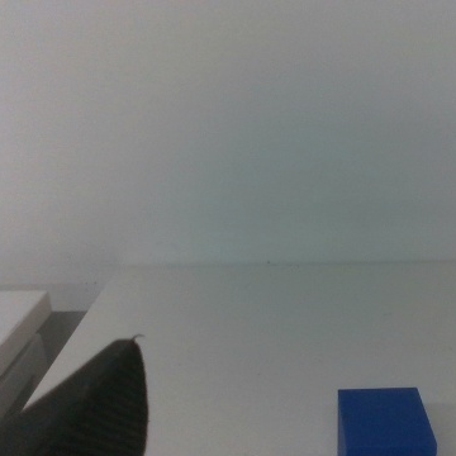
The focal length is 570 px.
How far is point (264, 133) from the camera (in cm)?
59.9
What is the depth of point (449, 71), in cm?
57.5
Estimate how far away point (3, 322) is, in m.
0.543
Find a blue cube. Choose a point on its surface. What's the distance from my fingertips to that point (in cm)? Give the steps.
Where the fingertips would meet: at (319, 377), depth ≈ 11.9 cm
Blue cube: at (385, 430), depth ≈ 33.0 cm
Ahead = object depth - fingertip depth = 33.0 - 11.9 = 21.1 cm
Right of the fingertips ≈ 4.5 cm
Down from the fingertips ≈ 8.5 cm
Straight-line distance = √(ahead² + right² + down²) = √(21.1² + 4.5² + 8.5²) = 23.2 cm
